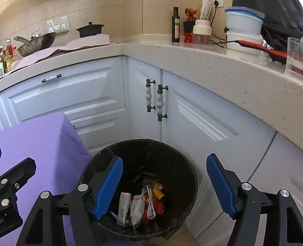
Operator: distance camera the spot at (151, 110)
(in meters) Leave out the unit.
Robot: 0.545
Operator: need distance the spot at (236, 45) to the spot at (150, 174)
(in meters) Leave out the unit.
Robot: 0.580
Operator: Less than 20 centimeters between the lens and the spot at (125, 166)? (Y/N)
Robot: N
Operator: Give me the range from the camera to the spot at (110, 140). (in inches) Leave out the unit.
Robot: 37.1
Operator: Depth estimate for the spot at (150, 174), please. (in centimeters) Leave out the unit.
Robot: 44.7
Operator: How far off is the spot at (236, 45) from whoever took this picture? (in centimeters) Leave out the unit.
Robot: 43.7
